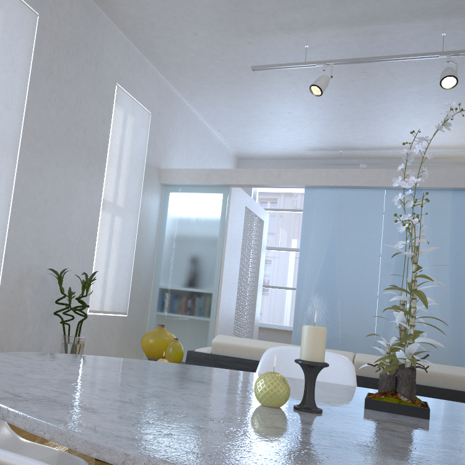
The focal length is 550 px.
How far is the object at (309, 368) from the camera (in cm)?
97.0
